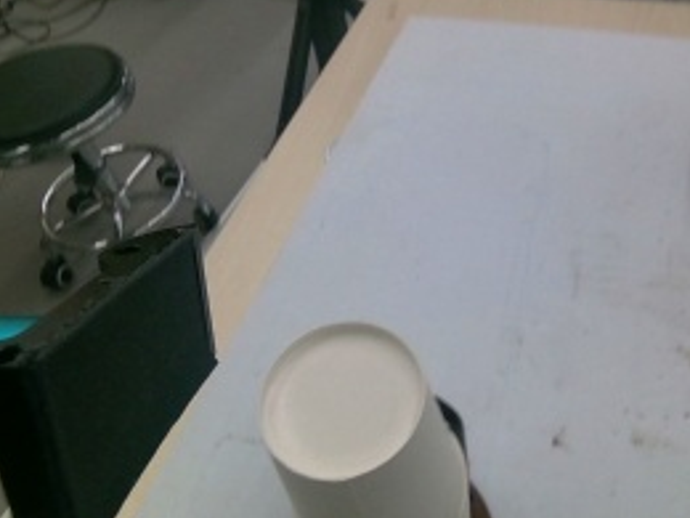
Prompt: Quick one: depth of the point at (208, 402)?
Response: 420mm

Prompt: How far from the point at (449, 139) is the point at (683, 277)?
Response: 246mm

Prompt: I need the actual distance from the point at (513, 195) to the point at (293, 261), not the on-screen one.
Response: 197mm

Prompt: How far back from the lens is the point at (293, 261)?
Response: 486mm

